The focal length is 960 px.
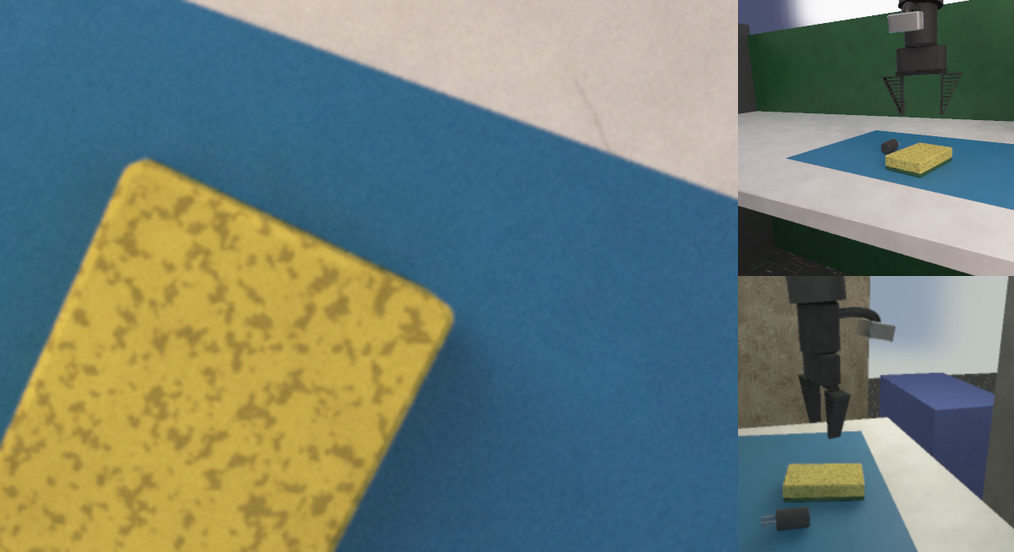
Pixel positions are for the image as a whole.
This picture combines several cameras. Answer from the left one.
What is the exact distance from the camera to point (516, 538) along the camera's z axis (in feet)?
0.784

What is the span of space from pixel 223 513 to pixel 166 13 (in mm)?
109

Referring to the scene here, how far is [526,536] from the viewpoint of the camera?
9.42 inches

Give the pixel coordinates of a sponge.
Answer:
(184, 459)

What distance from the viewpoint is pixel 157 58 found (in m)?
0.210

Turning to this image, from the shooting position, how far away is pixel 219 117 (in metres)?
0.214

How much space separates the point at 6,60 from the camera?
20.5cm

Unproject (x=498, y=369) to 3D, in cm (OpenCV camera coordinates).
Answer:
(2.9, 2.2, 23.2)

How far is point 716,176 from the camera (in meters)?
0.233

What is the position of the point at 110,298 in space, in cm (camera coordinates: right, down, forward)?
(-5.2, 0.4, 19.0)

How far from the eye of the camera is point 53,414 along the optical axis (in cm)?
19.2

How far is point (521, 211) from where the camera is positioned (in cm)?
22.7
